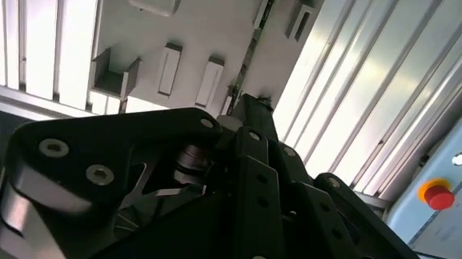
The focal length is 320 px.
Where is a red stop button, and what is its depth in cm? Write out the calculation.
Location: (439, 197)
Edges: (439, 185), (439, 209)
Size in the image = 209 - 185 = 24 px
Real size ~ 2.8 cm
Depth = focal length * real size / size in the image = 320 * 2.8 / 24 = 37.3 cm
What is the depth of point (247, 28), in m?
0.32
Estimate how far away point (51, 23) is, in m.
0.33
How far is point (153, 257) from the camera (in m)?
0.06
